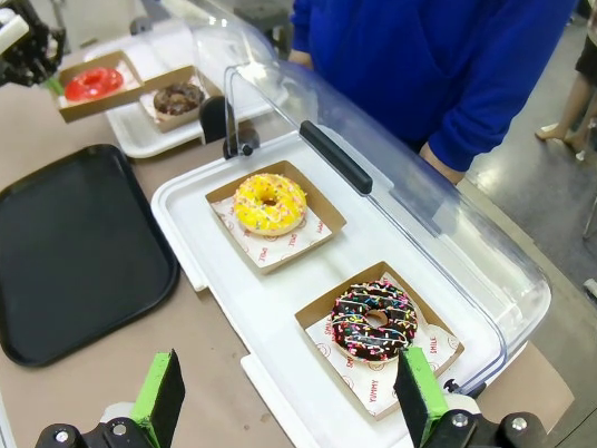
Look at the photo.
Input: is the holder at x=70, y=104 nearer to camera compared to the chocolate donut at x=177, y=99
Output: yep
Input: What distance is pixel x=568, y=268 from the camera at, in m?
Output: 1.533
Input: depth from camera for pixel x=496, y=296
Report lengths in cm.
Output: 28.0
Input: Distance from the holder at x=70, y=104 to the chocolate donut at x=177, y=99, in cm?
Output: 21.0
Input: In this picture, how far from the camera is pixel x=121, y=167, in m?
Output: 0.603
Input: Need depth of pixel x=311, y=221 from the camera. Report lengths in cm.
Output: 53.3
